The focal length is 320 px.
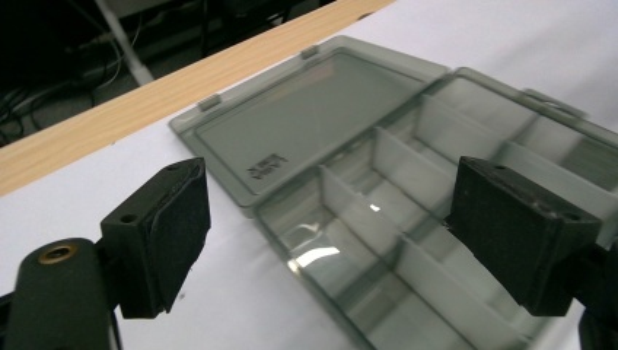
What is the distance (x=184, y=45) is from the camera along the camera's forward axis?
1.615m

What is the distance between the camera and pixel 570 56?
0.308m

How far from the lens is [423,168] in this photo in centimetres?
19.0

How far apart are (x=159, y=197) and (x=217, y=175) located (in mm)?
169

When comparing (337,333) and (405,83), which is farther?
(405,83)

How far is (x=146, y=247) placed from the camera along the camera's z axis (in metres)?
0.067

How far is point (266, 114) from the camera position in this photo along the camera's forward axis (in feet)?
0.922

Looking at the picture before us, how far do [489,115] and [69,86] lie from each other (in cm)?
176.7

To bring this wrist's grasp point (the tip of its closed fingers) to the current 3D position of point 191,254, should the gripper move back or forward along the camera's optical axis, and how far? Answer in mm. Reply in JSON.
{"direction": "back", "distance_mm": 23}

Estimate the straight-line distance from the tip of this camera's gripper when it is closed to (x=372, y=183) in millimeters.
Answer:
122

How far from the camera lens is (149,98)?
0.344 meters

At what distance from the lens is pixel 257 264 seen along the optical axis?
0.197m

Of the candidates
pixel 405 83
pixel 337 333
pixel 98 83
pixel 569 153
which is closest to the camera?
pixel 337 333

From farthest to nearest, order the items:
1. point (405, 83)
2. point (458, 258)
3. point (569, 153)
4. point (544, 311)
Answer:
point (405, 83), point (569, 153), point (458, 258), point (544, 311)

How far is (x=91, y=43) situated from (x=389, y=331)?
1955mm

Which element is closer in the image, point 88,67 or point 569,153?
point 569,153

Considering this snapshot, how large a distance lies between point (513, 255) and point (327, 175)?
122mm

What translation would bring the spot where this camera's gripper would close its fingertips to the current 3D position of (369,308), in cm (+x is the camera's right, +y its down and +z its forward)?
(2.4, 7.2, 6.4)

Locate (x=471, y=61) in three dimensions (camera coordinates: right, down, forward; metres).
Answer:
(0.161, -0.112, 0.311)

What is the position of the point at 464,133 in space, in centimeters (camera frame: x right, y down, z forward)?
(10.5, -2.8, 21.4)

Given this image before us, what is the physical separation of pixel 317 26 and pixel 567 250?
414 millimetres

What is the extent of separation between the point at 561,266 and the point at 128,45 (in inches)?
66.21

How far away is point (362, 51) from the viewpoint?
320mm

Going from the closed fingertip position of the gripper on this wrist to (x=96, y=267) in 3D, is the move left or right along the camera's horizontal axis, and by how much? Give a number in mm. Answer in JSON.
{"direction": "left", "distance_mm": 50}

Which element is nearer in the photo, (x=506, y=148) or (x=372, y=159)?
(x=506, y=148)

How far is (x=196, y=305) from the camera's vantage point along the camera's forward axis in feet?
0.603

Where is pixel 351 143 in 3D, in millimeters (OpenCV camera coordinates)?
(27, -20, 201)
